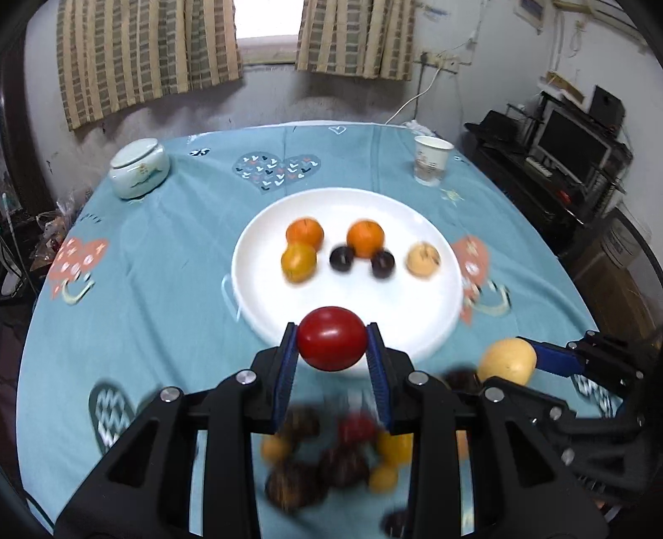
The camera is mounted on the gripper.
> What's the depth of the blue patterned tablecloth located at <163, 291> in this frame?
roughly 26.2 centimeters
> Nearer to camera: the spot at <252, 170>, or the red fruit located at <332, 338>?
the red fruit located at <332, 338>
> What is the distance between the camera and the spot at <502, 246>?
roughly 33.7 centimeters
